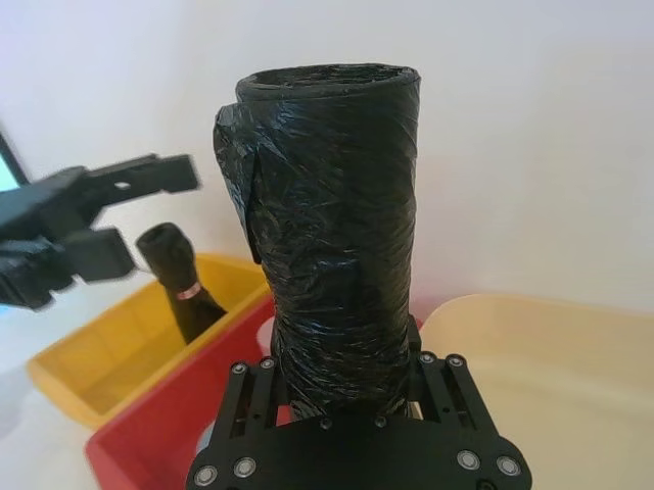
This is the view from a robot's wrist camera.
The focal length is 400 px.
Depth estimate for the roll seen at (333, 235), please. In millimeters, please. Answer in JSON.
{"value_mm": 96}
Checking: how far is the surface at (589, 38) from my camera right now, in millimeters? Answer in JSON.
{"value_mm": 232}
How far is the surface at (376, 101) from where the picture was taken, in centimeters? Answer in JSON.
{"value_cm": 8.1}
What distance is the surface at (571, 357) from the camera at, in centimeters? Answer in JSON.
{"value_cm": 33.4}
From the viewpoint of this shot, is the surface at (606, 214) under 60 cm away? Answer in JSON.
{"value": true}
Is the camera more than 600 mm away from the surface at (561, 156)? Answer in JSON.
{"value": false}
